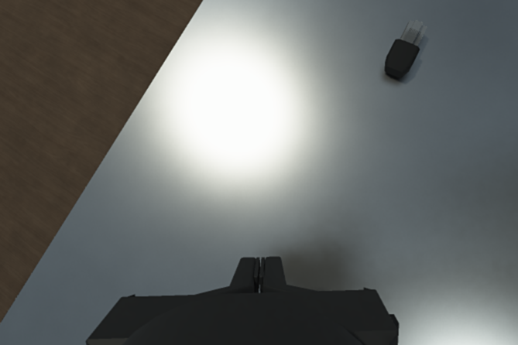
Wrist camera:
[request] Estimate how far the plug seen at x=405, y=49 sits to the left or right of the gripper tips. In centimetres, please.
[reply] right 8.6 cm
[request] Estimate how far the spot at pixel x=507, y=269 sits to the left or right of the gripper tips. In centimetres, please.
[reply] right 14.0 cm
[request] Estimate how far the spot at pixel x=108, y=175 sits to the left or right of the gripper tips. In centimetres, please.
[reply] left 11.1 cm
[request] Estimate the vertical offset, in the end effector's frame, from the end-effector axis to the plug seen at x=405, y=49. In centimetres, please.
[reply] up 10.7 cm
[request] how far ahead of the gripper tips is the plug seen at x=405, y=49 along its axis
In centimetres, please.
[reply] around 7.4 cm
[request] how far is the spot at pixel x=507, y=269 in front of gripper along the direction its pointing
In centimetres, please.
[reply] around 3.1 cm
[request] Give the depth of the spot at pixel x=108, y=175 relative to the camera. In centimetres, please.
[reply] around 25.0 cm
